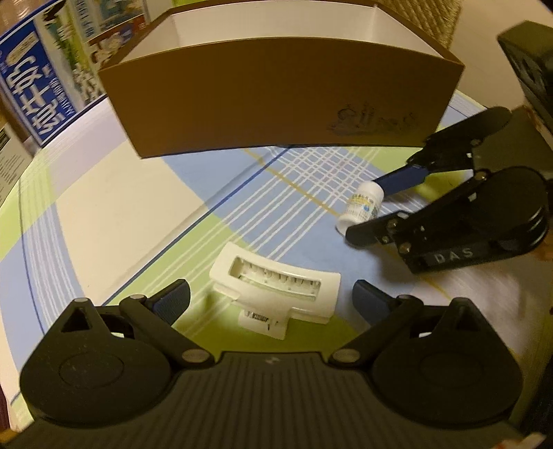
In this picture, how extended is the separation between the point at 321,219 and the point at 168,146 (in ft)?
0.578

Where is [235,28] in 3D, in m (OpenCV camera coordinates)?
(-0.059, -0.315, 0.337)

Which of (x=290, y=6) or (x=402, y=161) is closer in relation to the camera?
(x=402, y=161)

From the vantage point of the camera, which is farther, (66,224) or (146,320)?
(66,224)

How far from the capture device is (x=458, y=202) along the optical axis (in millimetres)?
108

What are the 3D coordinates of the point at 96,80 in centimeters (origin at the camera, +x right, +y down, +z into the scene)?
(-30.4, -24.2, 32.1)

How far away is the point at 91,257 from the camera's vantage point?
205 millimetres

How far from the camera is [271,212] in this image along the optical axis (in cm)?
22.5

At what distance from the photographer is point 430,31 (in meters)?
0.529

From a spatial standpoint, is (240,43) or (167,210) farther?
(167,210)

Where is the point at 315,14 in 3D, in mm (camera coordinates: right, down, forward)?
(72, -332, 314)

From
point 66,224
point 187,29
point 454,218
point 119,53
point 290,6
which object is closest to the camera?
point 454,218

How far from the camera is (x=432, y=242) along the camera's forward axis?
11.5 centimetres

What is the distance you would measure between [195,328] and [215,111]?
0.616ft

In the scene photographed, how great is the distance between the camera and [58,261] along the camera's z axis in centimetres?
20.2

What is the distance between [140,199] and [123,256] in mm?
62

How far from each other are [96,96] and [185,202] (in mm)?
327

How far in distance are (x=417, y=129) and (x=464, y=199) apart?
0.544 ft

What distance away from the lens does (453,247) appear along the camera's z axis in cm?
10.3

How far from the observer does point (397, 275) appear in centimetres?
18.6

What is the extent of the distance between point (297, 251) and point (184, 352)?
151 mm

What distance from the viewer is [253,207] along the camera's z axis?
229mm

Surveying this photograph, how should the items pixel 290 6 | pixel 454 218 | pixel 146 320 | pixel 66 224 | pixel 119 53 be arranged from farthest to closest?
pixel 290 6
pixel 66 224
pixel 119 53
pixel 454 218
pixel 146 320
